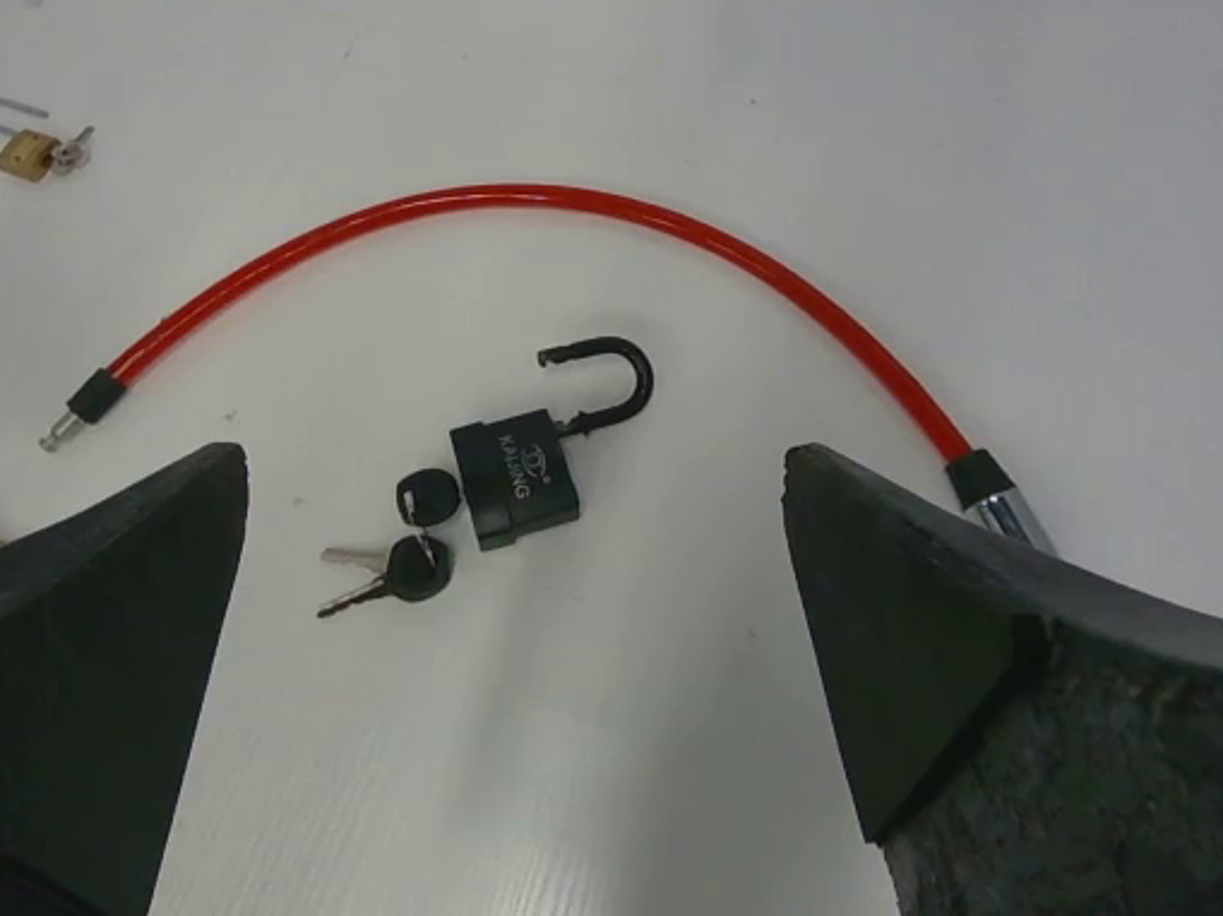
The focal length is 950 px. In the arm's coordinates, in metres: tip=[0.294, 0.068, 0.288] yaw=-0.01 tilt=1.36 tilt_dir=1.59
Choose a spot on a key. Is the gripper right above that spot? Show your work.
Key: at (416, 573)
Where the gripper would land: (597, 700)
Error right in the image ≈ -0.077 m
Error up in the image ≈ 0.052 m
Image right, in the arm's axes = (cos(yaw), sin(yaw)) = (cos(-0.01), sin(-0.01)) = (1.000, -0.010)
Image up, in the arm's axes = (-sin(yaw), cos(yaw)) = (0.010, 1.000)
Move = error right · image right + error up · image up = -0.077 · (1.000, -0.010) + 0.052 · (0.010, 1.000) = (-0.076, 0.053) m
New position = tip + move = (0.294, 0.068) + (-0.076, 0.053) = (0.218, 0.121) m
Distance to move = √((-0.076)² + 0.053²) = 0.093 m
Lined up (within 0.02 m)? 0.093 ≥ 0.02, so no
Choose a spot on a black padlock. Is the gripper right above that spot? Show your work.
Black padlock: at (512, 460)
Where the gripper would land: (597, 700)
Error right in the image ≈ -0.033 m
Error up in the image ≈ 0.099 m
Image right, in the arm's axes = (cos(yaw), sin(yaw)) = (cos(-0.01), sin(-0.01)) = (1.000, -0.010)
Image up, in the arm's axes = (-sin(yaw), cos(yaw)) = (0.010, 1.000)
Move = error right · image right + error up · image up = -0.033 · (1.000, -0.010) + 0.099 · (0.010, 1.000) = (-0.032, 0.099) m
New position = tip + move = (0.294, 0.068) + (-0.032, 0.099) = (0.262, 0.167) m
Distance to move = √((-0.032)² + 0.099²) = 0.104 m
Lined up (within 0.02 m)? 0.104 ≥ 0.02, so no
